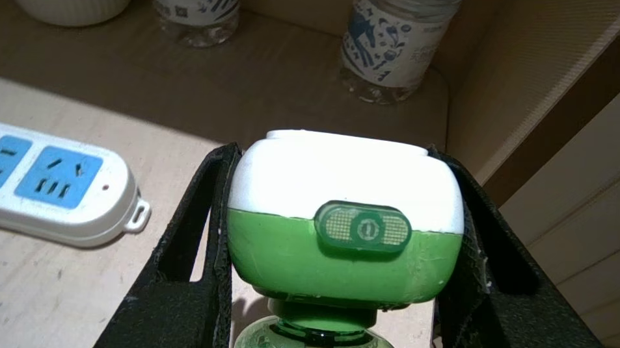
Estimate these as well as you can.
Input: Along the viewing direction, how far away is the point at [194, 321] in cm?
Output: 6.6 cm
Input: The point at [298, 285] — depth in cm?
Output: 7.8 cm
Input: I want to know how far the point at [64, 116] is from the camera. In cm, please.
Output: 27.8 cm
Input: Find the depth of the point at [157, 326]. In cm, please.
Output: 6.5 cm
Input: Is the point at [329, 73] nearer the camera than the point at [64, 306] is?
Output: No
Input: So how far is the point at [157, 326] from the point at [329, 73] in cm?
Output: 30.1 cm
Input: Find the distance between the point at [618, 35] and the camera. In cm, please.
Output: 15.9 cm
